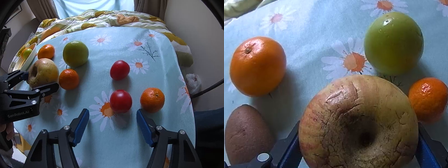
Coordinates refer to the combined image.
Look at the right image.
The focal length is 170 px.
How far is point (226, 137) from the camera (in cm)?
10.0
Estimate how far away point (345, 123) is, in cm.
7.8
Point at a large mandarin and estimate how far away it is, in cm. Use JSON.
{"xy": [258, 65], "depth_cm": 12.1}
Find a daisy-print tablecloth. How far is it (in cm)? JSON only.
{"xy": [317, 27], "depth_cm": 19.0}
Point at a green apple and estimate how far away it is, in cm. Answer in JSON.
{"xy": [394, 47], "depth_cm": 12.5}
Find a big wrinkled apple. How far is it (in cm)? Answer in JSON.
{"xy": [358, 131], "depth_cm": 8.1}
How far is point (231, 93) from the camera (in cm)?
15.2
